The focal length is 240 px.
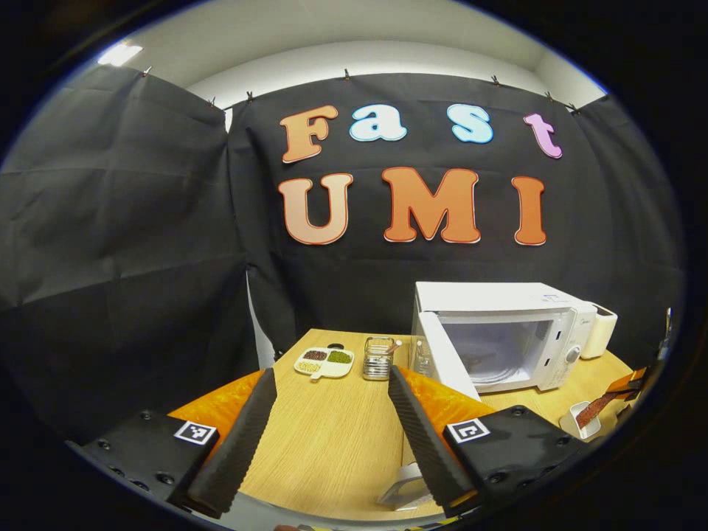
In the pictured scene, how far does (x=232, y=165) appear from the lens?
0.972m

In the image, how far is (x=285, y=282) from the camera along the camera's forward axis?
1.062 meters

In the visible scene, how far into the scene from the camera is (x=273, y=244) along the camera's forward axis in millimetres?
1018

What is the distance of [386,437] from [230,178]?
127.9cm

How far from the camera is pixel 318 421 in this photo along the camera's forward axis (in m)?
0.378

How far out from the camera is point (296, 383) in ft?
1.686

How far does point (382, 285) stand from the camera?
2.922ft

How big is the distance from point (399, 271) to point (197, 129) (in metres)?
1.205

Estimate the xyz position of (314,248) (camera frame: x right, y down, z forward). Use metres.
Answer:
(-0.160, -0.081, 0.946)

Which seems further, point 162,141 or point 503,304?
point 162,141

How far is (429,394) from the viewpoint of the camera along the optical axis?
0.346ft

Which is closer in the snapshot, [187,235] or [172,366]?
[172,366]

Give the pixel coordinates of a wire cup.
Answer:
(378,357)

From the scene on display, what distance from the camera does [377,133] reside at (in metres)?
0.826

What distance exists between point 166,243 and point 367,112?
1014mm

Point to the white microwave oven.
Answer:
(504, 335)

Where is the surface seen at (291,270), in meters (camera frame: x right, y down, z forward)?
(-0.271, 0.023, 1.002)

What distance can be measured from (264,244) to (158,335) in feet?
2.130

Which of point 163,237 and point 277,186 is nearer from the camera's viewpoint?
point 163,237

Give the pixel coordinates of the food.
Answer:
(594,409)
